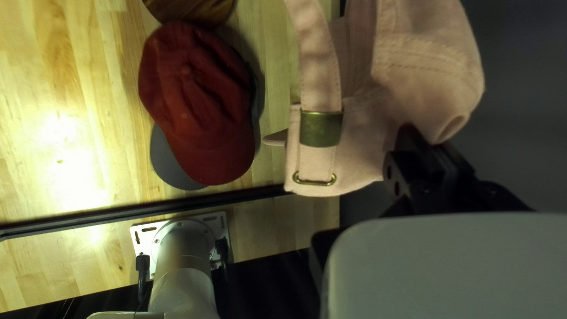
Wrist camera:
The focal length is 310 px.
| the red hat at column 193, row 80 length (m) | 0.269 |
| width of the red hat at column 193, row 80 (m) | 0.163 |
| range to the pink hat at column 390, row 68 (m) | 0.136 |
